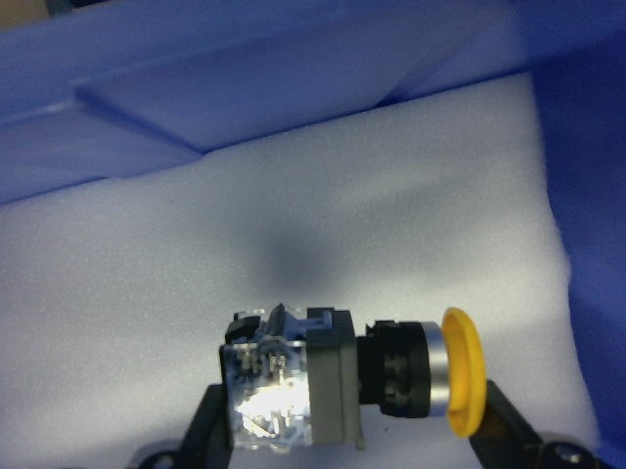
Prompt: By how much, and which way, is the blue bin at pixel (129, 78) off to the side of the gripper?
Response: left: 42 mm

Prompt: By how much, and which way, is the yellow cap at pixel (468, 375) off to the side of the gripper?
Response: right: 28 mm

